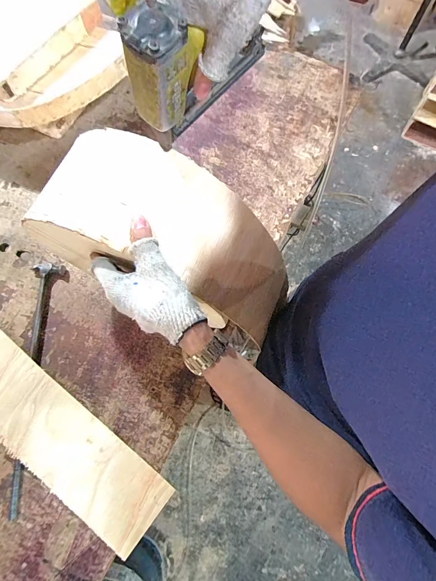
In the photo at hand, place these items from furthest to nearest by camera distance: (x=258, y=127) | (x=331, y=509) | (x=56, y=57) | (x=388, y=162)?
1. (x=388, y=162)
2. (x=258, y=127)
3. (x=56, y=57)
4. (x=331, y=509)

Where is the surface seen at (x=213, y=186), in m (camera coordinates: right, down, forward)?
(-0.006, -0.127, 0.375)

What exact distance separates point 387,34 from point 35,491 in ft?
7.881

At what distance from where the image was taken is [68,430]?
1.837 ft

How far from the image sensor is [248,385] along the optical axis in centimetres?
32.1

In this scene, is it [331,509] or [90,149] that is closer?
[331,509]

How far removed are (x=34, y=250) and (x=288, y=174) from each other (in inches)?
23.58

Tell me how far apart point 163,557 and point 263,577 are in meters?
0.375

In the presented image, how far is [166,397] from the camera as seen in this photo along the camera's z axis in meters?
0.596

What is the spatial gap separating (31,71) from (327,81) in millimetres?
680

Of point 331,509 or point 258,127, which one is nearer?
point 331,509

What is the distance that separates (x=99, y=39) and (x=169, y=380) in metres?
0.741

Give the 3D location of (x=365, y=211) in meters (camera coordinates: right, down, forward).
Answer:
(0.705, -0.375, 1.467)

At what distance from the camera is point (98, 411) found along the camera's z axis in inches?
22.85

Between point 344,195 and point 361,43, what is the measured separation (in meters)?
0.877

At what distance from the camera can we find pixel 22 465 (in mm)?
545

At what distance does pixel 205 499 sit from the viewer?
1.187 m

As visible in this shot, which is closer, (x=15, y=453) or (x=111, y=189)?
(x=111, y=189)

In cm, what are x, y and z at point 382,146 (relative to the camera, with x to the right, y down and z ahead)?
(82.9, -72.6, 155.1)

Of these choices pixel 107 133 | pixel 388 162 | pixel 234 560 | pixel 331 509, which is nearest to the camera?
pixel 331 509

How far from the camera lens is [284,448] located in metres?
0.315

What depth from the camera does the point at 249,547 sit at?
1148mm

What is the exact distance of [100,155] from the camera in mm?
366
